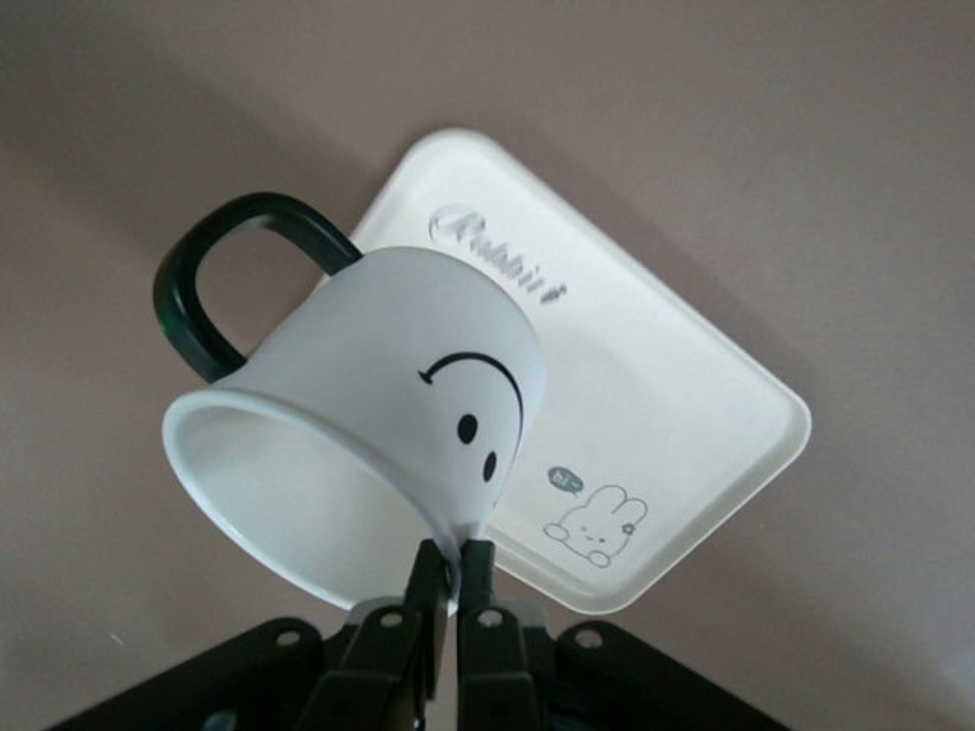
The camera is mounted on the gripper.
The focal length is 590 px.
- If the tray near (x=664, y=427) gets towed away from the middle of the image, which side goes first, right or left?
- right
- Could the gripper sweep through the whole left half of the photo and hit the part of the tray near (x=664, y=427)?
- no
